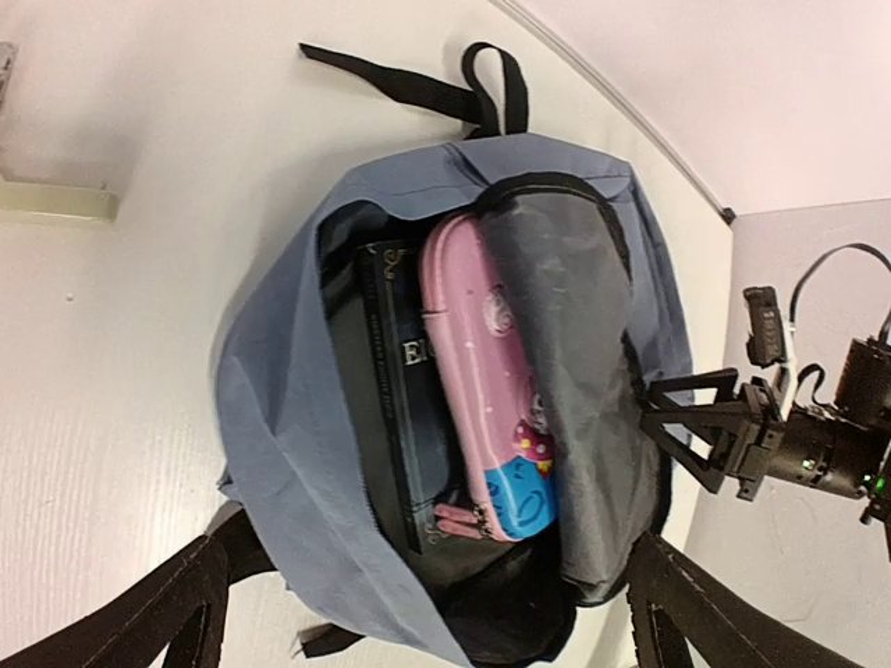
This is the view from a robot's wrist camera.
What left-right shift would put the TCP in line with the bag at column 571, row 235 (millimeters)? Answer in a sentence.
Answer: The horizontal offset in the image from the tool tip to the bag at column 571, row 235 is 77 mm to the right.
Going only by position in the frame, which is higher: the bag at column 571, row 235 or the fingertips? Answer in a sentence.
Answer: In the frame, the bag at column 571, row 235 appears higher than the fingertips.
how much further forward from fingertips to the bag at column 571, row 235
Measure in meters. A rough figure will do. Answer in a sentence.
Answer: The along-axis distance from the fingertips to the bag at column 571, row 235 works out to 0.19 m.
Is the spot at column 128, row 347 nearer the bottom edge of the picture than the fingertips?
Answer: No.
